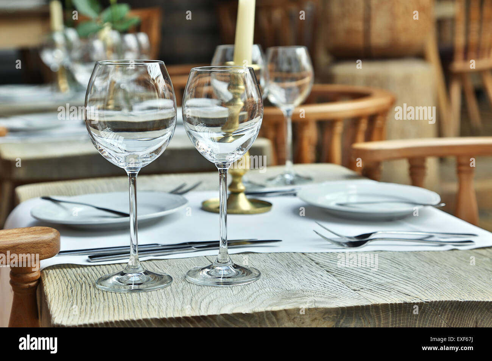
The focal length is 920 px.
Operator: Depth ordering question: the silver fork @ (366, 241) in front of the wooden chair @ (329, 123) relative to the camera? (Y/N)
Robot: Y
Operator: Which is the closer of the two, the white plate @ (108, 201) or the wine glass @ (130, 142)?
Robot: That would be the wine glass.
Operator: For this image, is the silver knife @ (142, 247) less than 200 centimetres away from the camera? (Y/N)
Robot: Y
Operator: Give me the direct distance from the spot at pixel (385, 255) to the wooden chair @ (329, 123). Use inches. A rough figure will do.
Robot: I get 36 inches.
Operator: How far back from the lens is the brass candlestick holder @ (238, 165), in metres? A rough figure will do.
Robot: 1.19 metres from the camera.
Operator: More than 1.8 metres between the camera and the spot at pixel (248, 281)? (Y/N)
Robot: N
